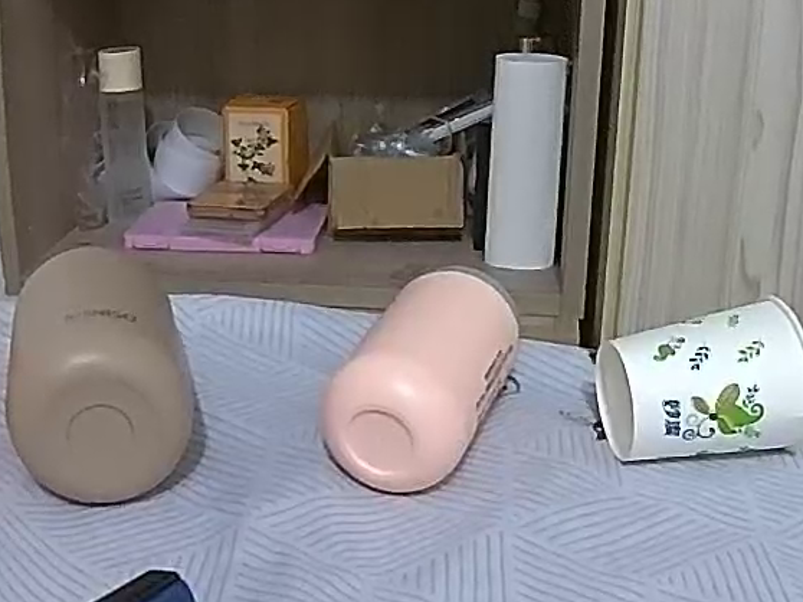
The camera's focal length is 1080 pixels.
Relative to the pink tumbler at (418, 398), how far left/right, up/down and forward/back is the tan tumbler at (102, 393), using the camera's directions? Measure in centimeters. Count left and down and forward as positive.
(11.5, -0.2, -3.1)

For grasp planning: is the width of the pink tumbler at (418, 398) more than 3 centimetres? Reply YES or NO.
YES

